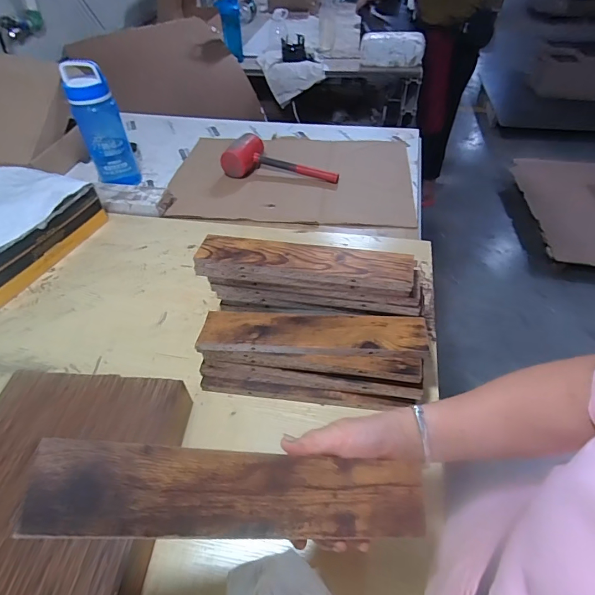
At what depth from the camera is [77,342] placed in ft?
2.18

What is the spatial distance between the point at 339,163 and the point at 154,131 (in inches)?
26.45

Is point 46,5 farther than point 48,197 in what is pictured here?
Yes

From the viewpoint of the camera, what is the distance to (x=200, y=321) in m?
0.69

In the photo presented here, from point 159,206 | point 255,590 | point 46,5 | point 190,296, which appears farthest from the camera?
point 46,5

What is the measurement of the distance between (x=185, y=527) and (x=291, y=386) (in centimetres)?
28.4

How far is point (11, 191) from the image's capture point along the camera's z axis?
2.671ft

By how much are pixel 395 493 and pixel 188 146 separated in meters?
1.19

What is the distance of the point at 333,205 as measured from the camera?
97.9cm

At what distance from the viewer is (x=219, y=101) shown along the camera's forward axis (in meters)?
1.82

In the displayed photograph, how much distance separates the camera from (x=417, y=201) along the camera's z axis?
0.95 m

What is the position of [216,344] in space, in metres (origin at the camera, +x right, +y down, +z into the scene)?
(-0.111, 0.064, 0.538)

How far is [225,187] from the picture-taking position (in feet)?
3.48

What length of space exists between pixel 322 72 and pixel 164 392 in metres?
1.58

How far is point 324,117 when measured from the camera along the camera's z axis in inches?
88.37

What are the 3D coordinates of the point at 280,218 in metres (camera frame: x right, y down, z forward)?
(-0.040, -0.185, 0.916)

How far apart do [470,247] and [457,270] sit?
0.24 meters

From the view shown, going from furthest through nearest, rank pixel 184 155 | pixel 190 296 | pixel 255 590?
pixel 184 155, pixel 190 296, pixel 255 590

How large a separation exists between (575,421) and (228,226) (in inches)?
27.71

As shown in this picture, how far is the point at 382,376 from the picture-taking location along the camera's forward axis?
51.9 centimetres

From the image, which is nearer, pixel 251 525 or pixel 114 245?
pixel 251 525

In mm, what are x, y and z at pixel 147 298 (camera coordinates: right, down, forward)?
(-282, 3, 734)

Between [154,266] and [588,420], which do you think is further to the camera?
[154,266]
